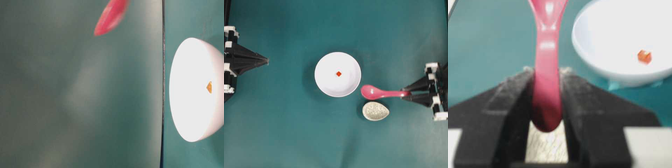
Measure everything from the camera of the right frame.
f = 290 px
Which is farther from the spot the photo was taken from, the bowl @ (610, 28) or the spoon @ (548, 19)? the bowl
